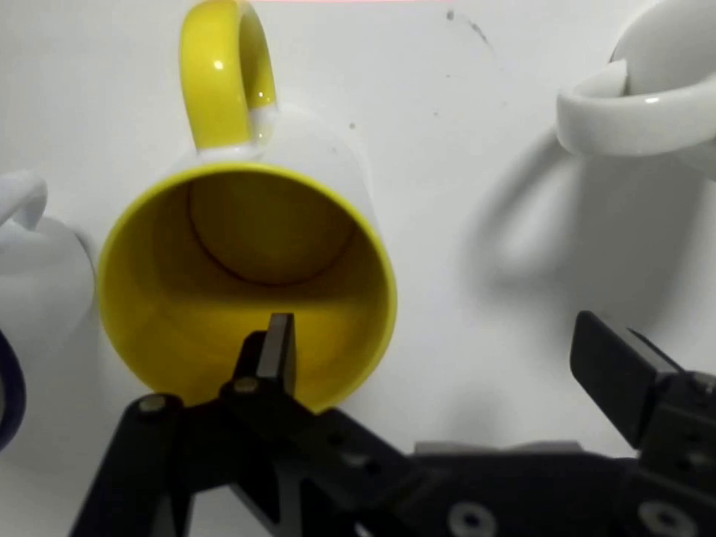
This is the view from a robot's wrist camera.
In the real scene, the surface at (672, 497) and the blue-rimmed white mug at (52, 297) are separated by 202 mm, point to point.
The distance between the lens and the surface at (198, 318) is 189 mm.
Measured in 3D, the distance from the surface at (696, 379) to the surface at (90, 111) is 221 mm.
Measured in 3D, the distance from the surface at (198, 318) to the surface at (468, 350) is 144 mm.
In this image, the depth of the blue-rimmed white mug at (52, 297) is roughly 192 mm.
